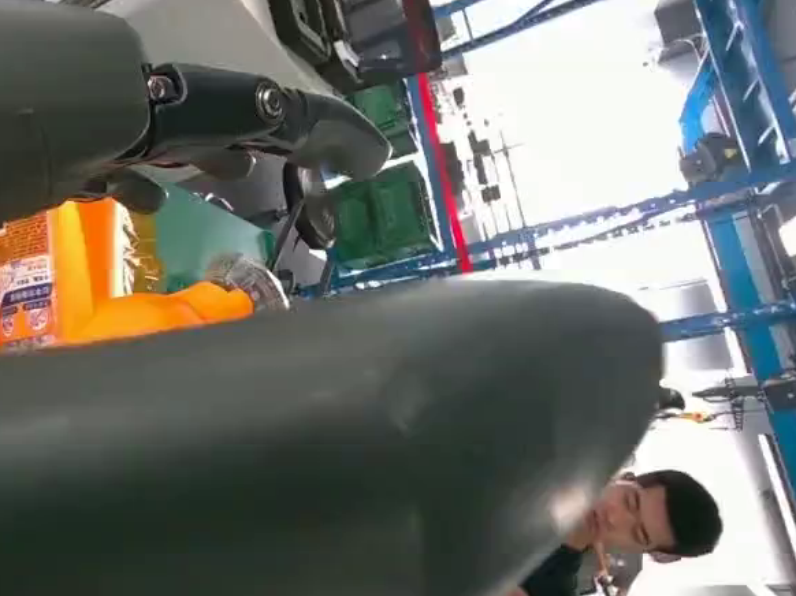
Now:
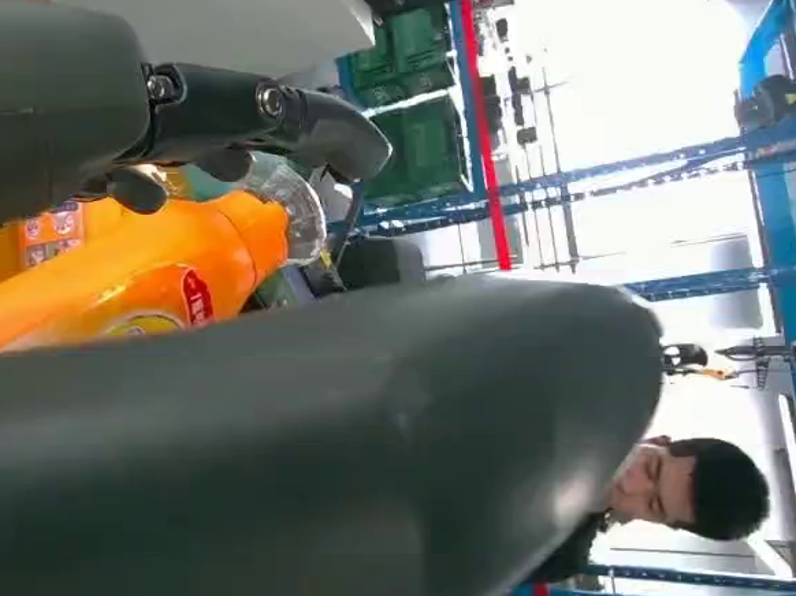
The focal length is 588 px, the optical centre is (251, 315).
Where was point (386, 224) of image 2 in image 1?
[361, 285]
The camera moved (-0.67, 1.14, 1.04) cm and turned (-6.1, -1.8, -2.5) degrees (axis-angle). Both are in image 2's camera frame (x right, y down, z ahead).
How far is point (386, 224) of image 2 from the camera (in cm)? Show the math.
In image 1: (361, 285)
Lens distortion: small
Corrected for the turn = (361, 285) rotated by (6.1, 1.8, 2.5) degrees = (384, 227)
Parallax in y = 227 - 224 = 3 px, too small to triangulate
Depth by eye ~ 243.4 cm
